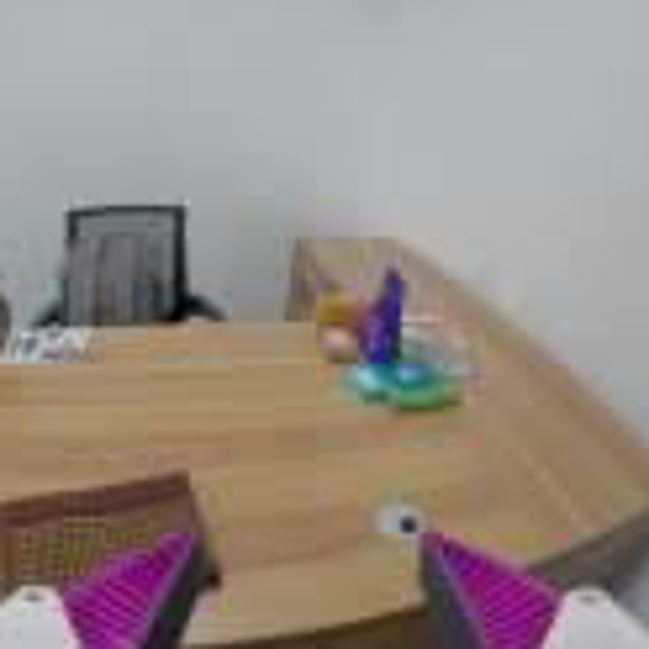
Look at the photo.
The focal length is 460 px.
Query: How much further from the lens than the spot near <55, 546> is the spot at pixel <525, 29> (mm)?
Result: Roughly 702 millimetres.
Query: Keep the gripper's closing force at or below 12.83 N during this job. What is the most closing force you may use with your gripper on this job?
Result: The closing force may be at most 12.83 N.
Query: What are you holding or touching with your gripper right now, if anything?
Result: The gripper is not holding or touching anything.
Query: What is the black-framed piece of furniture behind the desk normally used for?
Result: It is a chair, normally used for sitting on.
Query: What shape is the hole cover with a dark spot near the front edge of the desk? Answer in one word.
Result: Round
